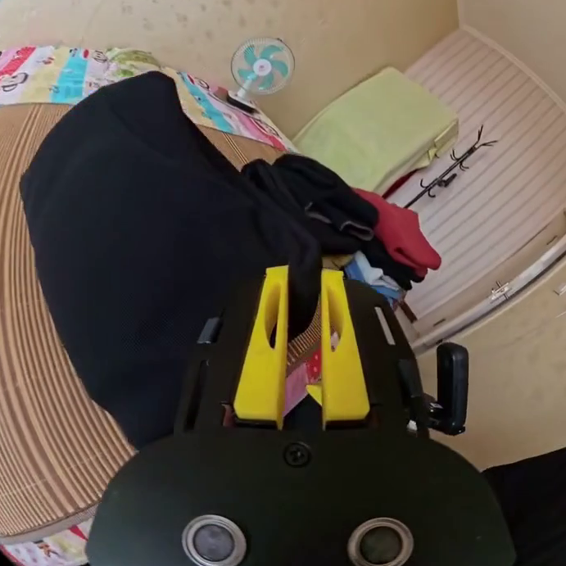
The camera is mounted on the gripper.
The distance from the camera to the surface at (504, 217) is 69.5 inches.
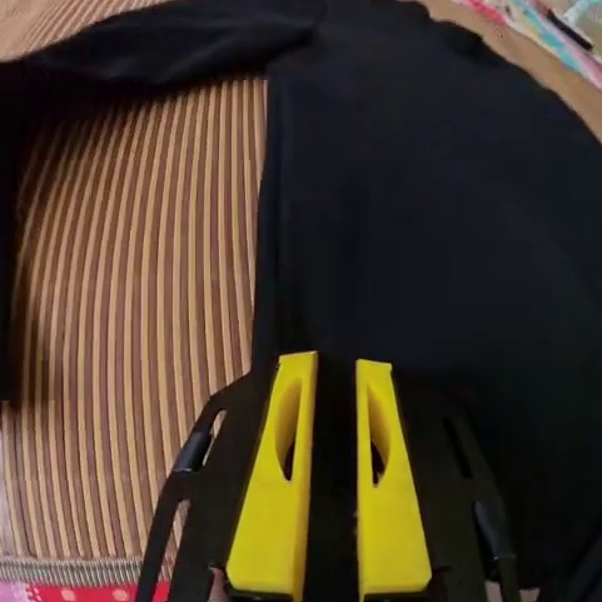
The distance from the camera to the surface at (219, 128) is 11.1 inches.
